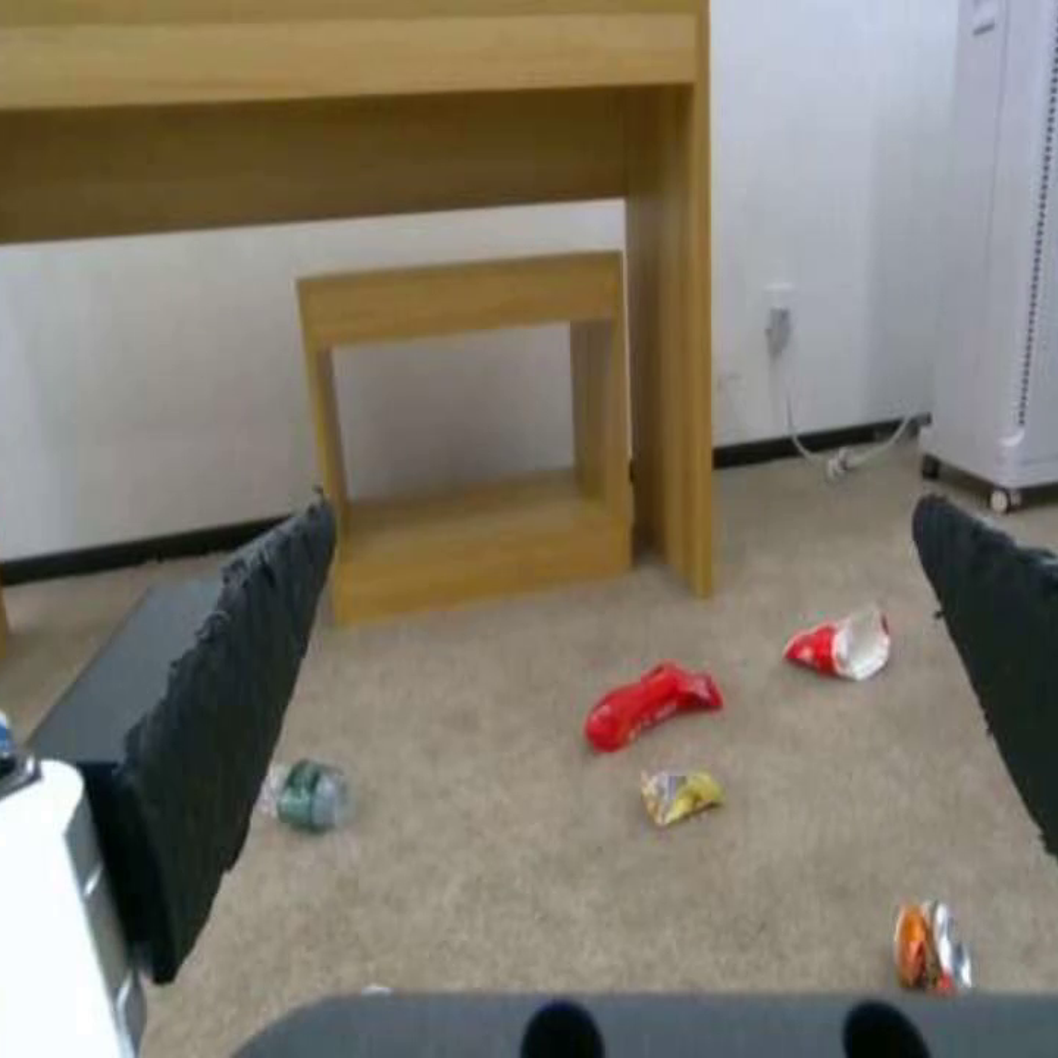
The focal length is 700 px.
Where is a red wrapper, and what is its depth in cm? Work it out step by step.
Pixel: (666, 692)
Edges: (586, 728), (710, 678)
Size in pixels = sqrt((710 - 586)^2 + (728 - 678)^2) = 134 px
Physical size: about 19.8 cm
Distance from the camera = focal length * physical size / size in pixels = 700 * 19.8 / 134 = 103.4 cm
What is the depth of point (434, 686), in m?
1.128
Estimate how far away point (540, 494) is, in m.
1.609
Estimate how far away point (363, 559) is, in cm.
135.0
